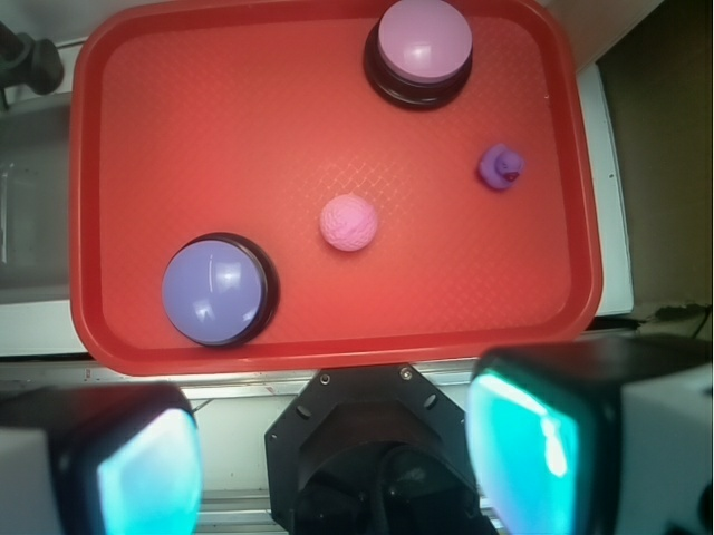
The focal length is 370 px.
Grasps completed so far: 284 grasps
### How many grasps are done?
284 grasps

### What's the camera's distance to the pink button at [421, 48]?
The estimated depth of the pink button at [421, 48] from the camera is 25.9 cm.

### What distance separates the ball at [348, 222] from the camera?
The camera sees the ball at [348, 222] at a depth of 26.2 cm.

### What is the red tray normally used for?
Carrying or holding items

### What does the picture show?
A red tray seen from above holds two dome-topped buttons, a textured ball and a small toy duck, with parts of a gripper at the bottom edge.

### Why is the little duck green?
The little duck is actually purple, not green.

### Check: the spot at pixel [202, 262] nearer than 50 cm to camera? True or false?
true

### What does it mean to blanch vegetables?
Boil briefly, then chill in ice water

